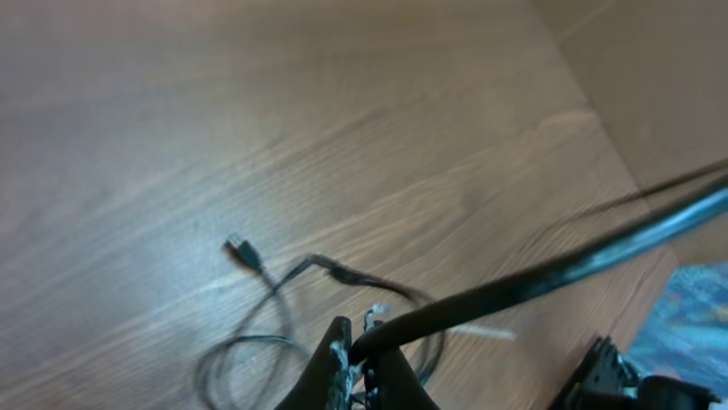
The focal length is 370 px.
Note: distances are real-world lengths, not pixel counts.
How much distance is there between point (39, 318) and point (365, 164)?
1.176ft

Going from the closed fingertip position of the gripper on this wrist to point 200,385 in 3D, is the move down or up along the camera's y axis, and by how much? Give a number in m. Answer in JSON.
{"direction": "down", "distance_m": 0.128}

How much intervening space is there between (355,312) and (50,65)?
39.2 centimetres

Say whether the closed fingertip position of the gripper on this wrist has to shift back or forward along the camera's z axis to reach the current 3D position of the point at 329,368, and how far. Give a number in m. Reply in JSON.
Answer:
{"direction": "back", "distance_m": 0.029}

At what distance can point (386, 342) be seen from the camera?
78 mm

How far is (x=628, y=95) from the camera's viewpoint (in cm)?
80.6

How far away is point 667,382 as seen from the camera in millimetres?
415

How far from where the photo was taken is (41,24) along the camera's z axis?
35.5cm

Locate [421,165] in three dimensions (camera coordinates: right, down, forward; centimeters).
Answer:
(8.2, -5.8, 54.0)

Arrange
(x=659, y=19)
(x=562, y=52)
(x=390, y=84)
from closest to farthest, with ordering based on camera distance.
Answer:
(x=390, y=84) → (x=659, y=19) → (x=562, y=52)

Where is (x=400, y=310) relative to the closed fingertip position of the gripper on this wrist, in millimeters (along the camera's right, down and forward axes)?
(45, 94, 357)

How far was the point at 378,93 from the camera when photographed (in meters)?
0.541

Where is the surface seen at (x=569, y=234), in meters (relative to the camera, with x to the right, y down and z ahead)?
(0.369, 0.052, 0.666)

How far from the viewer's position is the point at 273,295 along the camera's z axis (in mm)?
384

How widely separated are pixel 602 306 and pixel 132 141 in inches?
29.56

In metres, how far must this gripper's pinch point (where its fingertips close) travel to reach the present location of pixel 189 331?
0.302

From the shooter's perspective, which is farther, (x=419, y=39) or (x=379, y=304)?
(x=419, y=39)

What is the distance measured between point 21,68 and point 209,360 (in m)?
0.318

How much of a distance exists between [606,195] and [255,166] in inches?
28.48

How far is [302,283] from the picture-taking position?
1.321 feet

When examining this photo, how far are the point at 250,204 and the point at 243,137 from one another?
0.263ft

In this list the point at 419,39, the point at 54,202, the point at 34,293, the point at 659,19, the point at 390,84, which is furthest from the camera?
the point at 659,19

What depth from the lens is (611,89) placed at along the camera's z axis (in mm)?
826

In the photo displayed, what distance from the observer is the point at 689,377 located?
93.4 centimetres

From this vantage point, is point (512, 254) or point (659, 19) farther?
point (659, 19)

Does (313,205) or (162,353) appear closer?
(162,353)

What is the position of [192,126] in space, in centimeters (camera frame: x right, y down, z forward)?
(-18.5, -8.4, 39.6)
